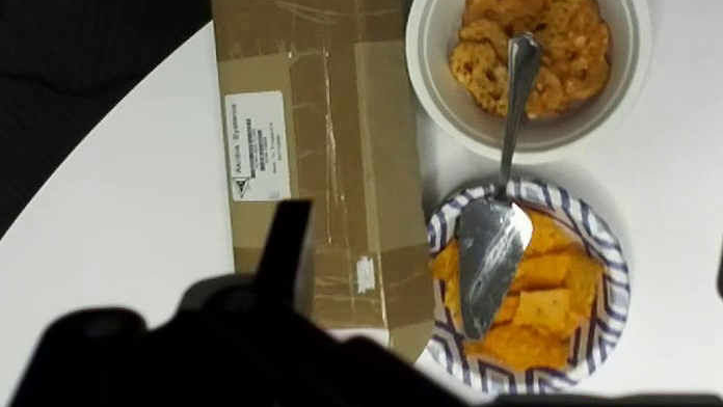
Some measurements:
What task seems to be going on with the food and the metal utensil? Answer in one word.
Serving

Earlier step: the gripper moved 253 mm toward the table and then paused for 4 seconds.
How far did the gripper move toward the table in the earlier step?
The gripper moved 253 mm toward the table.

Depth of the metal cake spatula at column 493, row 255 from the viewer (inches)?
21.4 inches

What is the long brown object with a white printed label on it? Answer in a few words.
A taped cardboard box

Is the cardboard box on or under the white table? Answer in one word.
On

